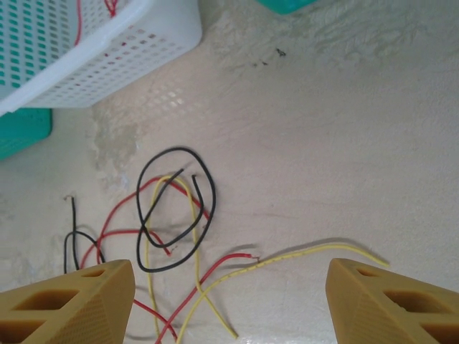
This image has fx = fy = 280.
If you stood opposite the camera facing the lens, which side is the white basket at 46,72 on, left or right?
right
If only the right half of the picture were kept, would the part of the teal basket at 24,127 be cropped out?
yes
Would the NumPy slice img[:, :img.shape[1] // 2] include the part of the white basket at 46,72?
yes
